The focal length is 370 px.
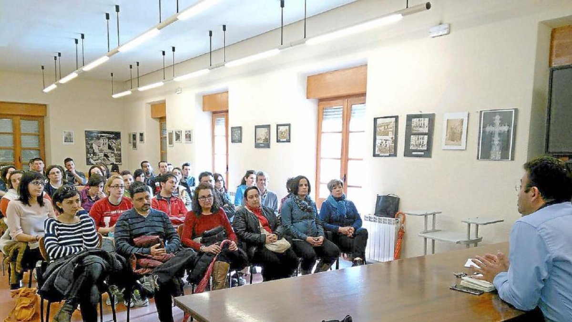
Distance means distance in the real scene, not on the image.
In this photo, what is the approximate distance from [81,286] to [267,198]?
2.87m

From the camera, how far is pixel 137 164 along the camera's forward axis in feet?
36.4

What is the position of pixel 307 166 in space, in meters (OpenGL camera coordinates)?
(0.35, -0.09, -5.96)

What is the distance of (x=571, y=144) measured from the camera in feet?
10.2

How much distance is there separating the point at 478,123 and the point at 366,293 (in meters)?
2.78

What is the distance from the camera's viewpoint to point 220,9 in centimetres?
525

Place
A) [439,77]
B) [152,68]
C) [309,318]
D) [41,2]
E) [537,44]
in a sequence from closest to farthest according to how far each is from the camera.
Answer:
[309,318], [537,44], [439,77], [41,2], [152,68]

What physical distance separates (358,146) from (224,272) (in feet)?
9.57

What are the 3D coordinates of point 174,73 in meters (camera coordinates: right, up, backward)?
(-2.70, 2.12, -8.92)

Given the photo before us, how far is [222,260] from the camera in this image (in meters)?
3.31

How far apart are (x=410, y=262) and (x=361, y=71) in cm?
330

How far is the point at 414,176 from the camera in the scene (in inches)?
173

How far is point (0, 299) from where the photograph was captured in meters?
3.64

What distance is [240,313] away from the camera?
1.58 meters

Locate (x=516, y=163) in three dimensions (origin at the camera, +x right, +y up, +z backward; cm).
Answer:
(225, -3, -358)

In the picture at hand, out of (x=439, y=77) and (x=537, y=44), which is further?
(x=439, y=77)

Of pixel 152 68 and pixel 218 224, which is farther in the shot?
pixel 152 68

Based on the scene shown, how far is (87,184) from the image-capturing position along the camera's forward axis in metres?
4.42

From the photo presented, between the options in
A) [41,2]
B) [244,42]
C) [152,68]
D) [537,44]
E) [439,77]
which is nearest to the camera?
[537,44]

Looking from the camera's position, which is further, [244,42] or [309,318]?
[244,42]

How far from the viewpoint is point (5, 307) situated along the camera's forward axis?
3469mm

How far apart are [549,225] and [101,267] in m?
2.81

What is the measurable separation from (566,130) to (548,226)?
81.3 inches
